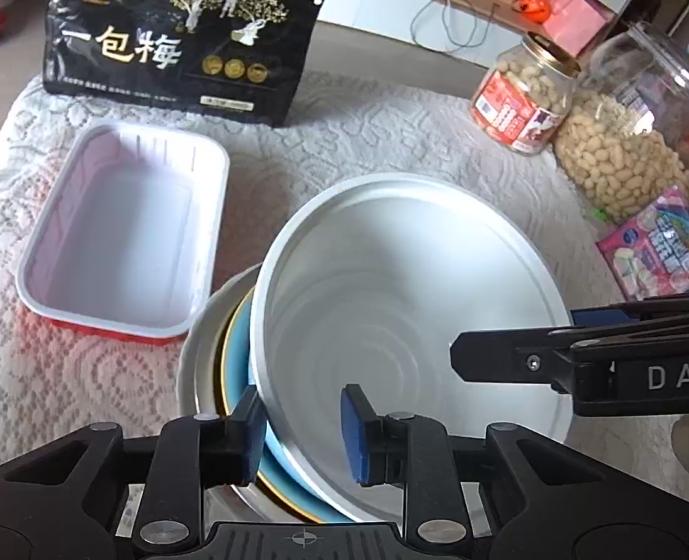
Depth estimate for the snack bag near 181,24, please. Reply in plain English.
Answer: Its depth is about 0.329 metres.
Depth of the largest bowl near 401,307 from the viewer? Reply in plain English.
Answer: The depth is 0.214 metres.
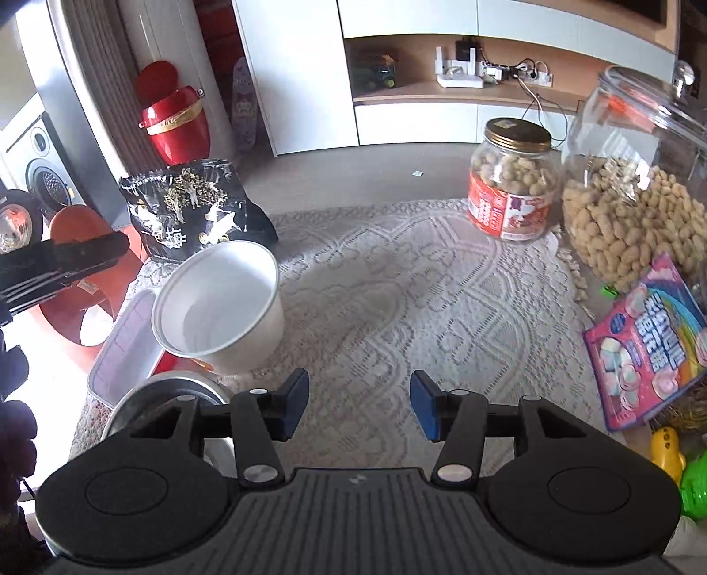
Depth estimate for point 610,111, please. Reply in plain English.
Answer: Its depth is about 0.247 metres.
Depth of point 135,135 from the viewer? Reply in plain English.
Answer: The depth is 1.086 metres.
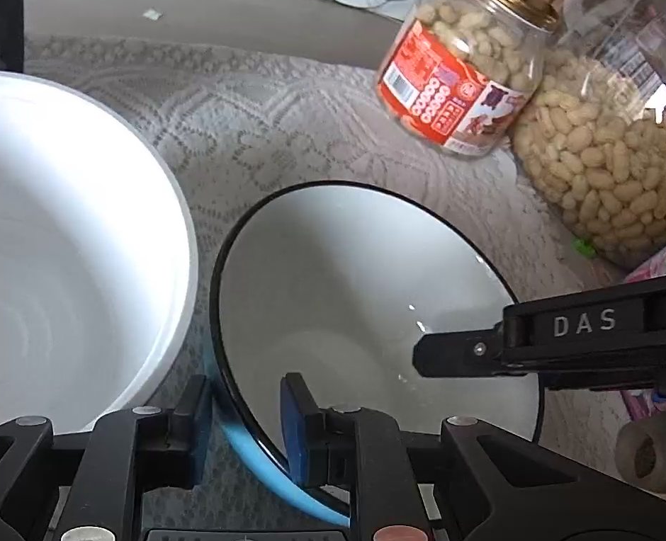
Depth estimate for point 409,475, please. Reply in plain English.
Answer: Its depth is about 0.080 metres.
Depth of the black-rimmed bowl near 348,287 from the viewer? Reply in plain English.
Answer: The depth is 0.221 metres.
